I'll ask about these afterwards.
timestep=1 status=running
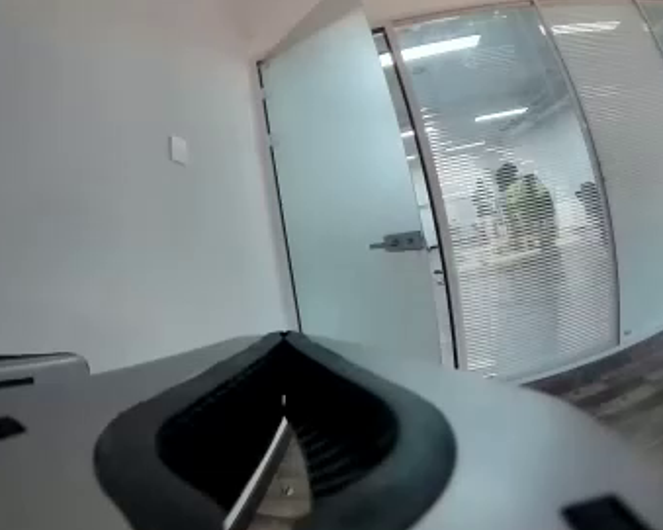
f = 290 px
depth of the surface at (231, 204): 1.25 metres
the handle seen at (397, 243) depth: 1.24 metres
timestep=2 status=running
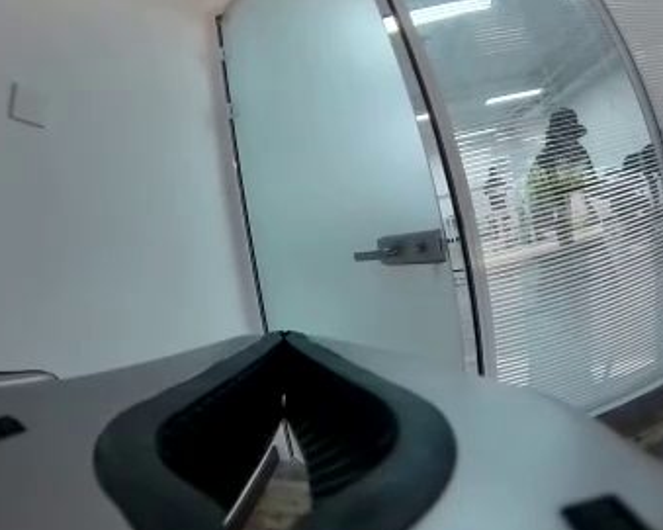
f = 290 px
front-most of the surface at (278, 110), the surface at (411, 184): the surface at (411, 184)
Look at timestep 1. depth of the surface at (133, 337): 0.65 metres
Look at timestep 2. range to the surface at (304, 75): 0.83 metres
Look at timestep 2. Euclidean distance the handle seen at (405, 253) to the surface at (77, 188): 0.80 metres
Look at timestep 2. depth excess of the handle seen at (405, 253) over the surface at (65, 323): 0.24 metres
